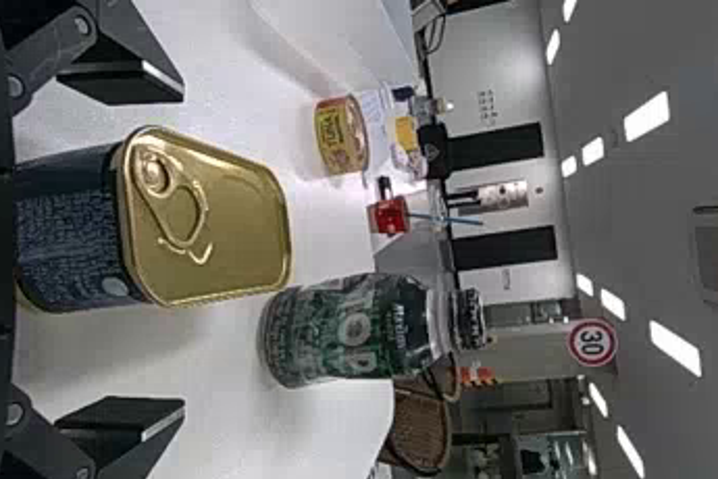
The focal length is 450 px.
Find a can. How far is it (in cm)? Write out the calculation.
Location: (152, 215)
Edges: (148, 127), (155, 302)
Span in the image = √((155 − 148)² + (302 − 127)²) = 175 px
Real span ≈ 5.2 cm
Distance from the camera = focal length × real span / span in the image = 450 × 5.2 / 175 = 13.4 cm
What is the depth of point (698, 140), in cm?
364.9
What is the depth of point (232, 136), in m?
0.281
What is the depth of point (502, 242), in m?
9.303
